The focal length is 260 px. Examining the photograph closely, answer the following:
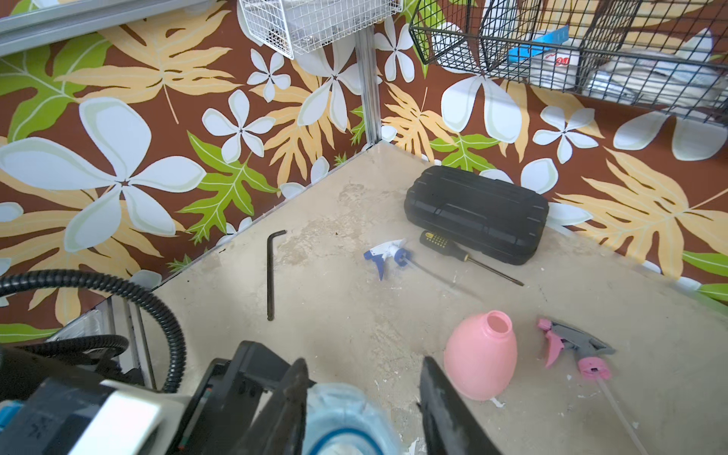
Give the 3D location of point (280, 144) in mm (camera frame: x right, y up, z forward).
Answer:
(-209, 195, 646)

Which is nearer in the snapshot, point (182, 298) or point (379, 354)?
point (379, 354)

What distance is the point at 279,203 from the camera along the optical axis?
0.729 metres

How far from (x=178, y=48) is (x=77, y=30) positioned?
12.2 cm

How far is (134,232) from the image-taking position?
521mm

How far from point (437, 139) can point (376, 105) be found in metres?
0.218

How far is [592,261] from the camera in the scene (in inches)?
17.84

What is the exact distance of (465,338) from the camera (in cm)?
30.1

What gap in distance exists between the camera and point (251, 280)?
0.525 metres

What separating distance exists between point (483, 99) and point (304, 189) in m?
0.506

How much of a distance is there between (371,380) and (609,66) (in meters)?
0.449

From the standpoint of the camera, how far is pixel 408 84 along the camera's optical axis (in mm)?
643

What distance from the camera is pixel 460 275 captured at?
47.0 cm

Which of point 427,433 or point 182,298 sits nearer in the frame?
point 427,433

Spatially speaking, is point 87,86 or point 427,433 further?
point 87,86

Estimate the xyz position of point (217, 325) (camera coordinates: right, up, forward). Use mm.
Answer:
(-268, -170, 473)

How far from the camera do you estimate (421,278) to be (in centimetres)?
47.6

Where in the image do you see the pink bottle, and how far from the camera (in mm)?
[480,355], 284 mm
